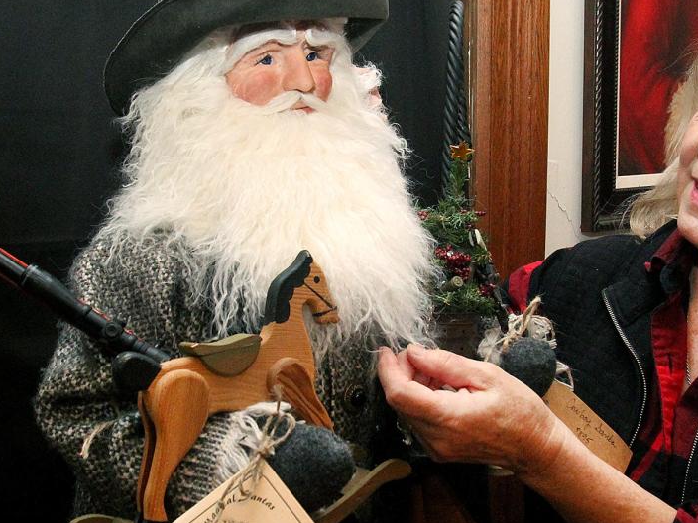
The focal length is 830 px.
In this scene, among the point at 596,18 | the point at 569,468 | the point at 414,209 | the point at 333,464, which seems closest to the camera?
the point at 333,464

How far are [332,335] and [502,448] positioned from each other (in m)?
0.22

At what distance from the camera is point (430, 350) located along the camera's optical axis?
0.89 meters

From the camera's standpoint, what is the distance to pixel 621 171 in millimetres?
1796

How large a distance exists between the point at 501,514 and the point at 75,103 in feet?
3.56

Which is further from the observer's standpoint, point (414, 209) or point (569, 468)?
point (414, 209)

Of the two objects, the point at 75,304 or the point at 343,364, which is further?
the point at 343,364

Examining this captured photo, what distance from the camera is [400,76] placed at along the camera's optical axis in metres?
1.49

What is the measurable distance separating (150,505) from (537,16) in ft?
4.03

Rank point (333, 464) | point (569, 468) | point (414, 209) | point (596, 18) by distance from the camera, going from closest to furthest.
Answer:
point (333, 464), point (569, 468), point (414, 209), point (596, 18)

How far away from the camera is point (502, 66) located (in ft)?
5.30

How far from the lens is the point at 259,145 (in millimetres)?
932

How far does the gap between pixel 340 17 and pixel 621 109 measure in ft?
3.26

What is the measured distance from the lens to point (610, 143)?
1.77m

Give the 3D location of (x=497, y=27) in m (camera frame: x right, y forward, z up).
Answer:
(0.28, 1.60, 0.45)

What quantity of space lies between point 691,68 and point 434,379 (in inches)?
24.4

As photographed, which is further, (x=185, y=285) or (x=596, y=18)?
(x=596, y=18)

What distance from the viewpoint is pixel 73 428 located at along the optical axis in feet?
2.70

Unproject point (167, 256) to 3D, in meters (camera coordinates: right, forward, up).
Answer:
(-0.19, 0.90, 0.01)

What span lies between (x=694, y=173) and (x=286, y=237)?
519 mm

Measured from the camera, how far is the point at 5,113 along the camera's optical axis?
1190mm

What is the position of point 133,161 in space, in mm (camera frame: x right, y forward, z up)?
(-266, 1060, 123)

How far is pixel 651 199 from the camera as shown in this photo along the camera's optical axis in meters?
1.24
